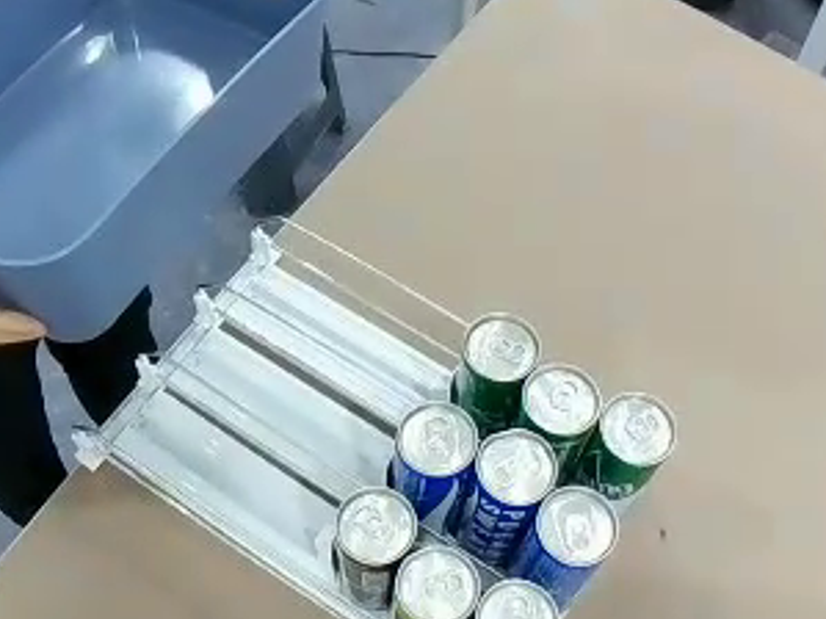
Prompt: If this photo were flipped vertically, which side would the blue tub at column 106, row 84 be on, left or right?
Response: Left

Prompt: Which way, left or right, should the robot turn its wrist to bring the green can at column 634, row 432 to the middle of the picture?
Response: Right

